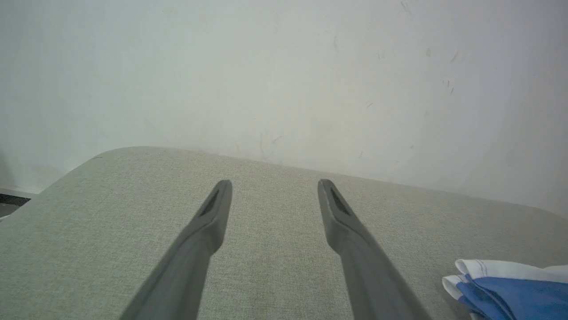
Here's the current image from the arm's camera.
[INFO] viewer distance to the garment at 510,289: 18 centimeters
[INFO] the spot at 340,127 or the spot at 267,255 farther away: the spot at 340,127
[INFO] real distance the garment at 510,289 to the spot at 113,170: 50 centimeters
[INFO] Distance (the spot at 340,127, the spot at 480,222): 33 centimeters
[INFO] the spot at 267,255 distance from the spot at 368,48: 46 centimeters
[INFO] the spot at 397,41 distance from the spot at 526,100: 38 centimeters
